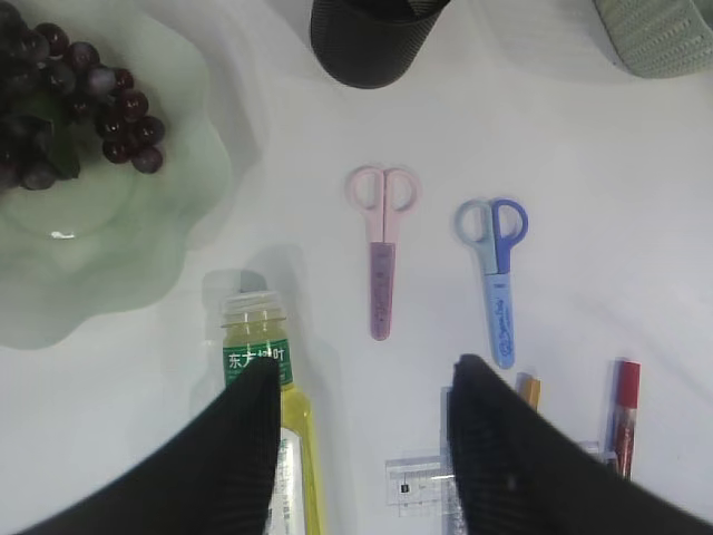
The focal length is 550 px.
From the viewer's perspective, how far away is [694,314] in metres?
0.425

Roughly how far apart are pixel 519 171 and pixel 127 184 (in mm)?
278

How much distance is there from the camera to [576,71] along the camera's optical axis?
0.426 metres

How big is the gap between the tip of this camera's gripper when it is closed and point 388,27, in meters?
0.245

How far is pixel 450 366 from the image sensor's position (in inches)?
15.47

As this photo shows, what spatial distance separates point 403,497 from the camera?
0.380 m

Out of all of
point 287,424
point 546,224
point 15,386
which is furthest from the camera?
point 546,224

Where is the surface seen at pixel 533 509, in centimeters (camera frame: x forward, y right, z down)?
(7.1, 2.3, 3.4)

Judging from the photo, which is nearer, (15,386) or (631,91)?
(15,386)

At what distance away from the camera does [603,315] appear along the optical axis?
0.413m

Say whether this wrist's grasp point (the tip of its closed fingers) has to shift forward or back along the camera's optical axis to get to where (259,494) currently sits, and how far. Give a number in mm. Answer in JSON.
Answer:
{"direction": "back", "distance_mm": 22}

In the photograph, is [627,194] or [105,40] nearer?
[105,40]

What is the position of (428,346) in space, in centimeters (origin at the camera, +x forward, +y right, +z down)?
(39.2, 5.1, 6.9)

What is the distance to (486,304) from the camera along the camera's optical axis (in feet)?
1.314

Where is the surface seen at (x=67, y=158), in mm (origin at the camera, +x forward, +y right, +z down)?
(331, -173, -54)

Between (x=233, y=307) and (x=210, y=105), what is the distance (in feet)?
0.460

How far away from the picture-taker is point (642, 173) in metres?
0.428

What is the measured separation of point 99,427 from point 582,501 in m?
0.355

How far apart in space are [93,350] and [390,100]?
0.265 m

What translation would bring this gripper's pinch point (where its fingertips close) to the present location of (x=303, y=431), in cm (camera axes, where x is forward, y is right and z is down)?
(20.0, -3.3, 7.4)

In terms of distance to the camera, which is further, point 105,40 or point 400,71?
point 400,71

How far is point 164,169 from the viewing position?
36.5cm

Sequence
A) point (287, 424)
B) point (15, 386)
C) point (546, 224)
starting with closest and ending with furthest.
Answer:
point (287, 424)
point (15, 386)
point (546, 224)

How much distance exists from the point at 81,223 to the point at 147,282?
0.075 metres

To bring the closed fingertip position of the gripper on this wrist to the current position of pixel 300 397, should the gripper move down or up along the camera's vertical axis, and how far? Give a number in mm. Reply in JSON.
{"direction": "down", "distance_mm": 59}

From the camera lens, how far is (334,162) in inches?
15.42

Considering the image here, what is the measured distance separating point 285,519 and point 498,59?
1.137ft
